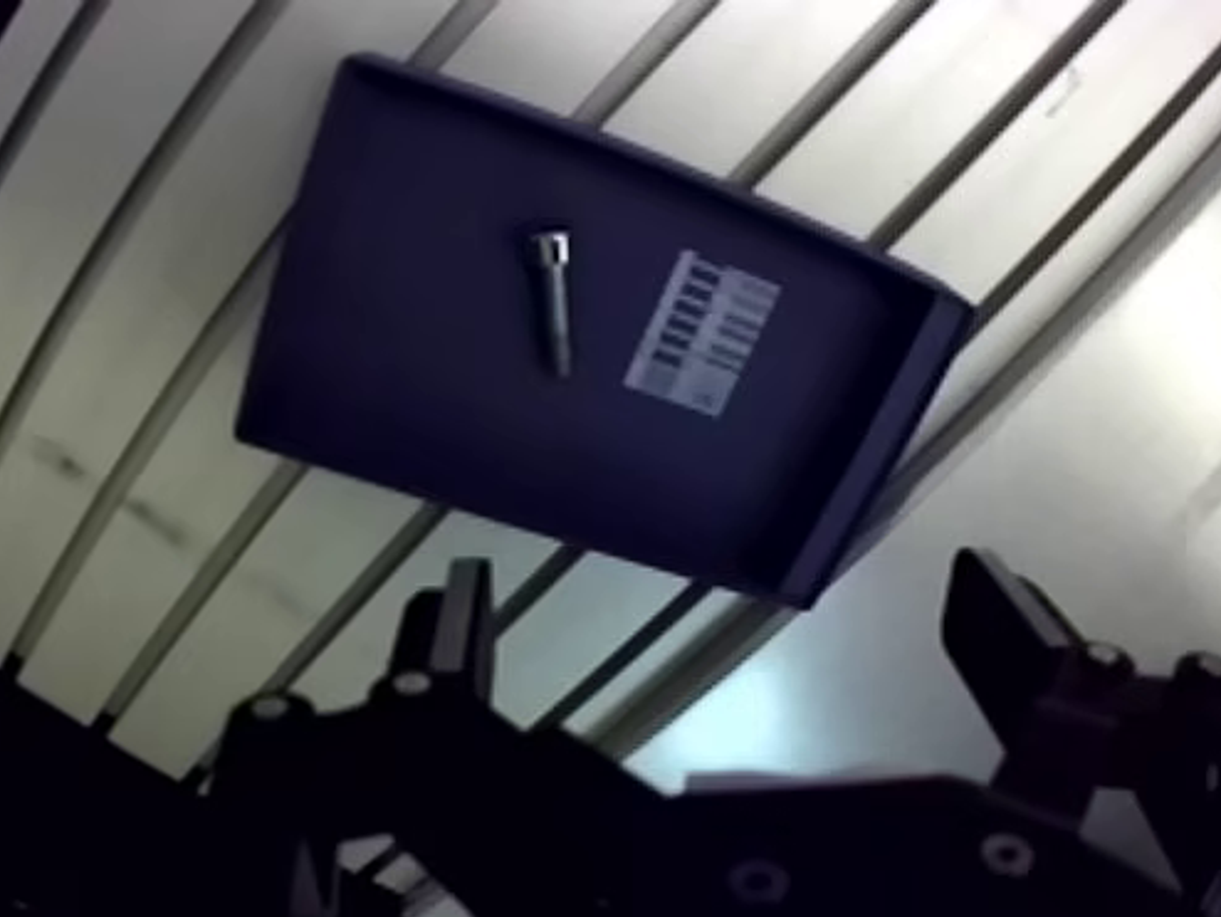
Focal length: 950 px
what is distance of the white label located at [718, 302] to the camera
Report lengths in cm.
About 30.2 cm from the camera.

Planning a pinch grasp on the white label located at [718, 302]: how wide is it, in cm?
It's about 3.6 cm across.

